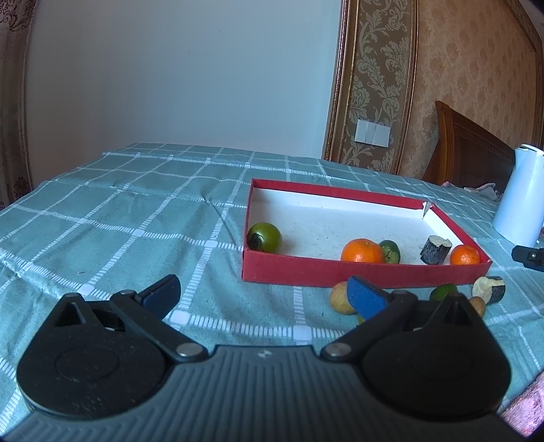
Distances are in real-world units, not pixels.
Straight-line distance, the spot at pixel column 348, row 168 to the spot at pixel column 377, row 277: 51.3 cm.
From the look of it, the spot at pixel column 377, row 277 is 21.2 cm from the camera.
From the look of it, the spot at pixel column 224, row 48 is 73.7 cm from the camera.
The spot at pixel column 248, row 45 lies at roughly 74.3 cm from the camera.
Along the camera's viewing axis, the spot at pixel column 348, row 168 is 67.1 cm out.
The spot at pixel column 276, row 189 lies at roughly 37.4 cm from the camera.
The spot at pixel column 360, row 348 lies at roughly 6.0 cm from the camera.
